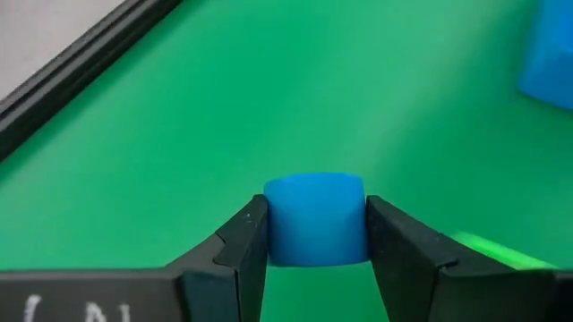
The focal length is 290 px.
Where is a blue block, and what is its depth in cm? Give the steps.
Position in the image: (317, 218)
Endpoints: (313, 174), (318, 266)
Size in the image = sqrt((318 - 313)**2 + (266 - 174)**2) = 92 px
True size ~ 3.1 cm
Distance = focal length * true size / size in the image = 290 * 3.1 / 92 = 9.8 cm
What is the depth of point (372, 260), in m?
0.095
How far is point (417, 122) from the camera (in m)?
0.222
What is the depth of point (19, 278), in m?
0.036
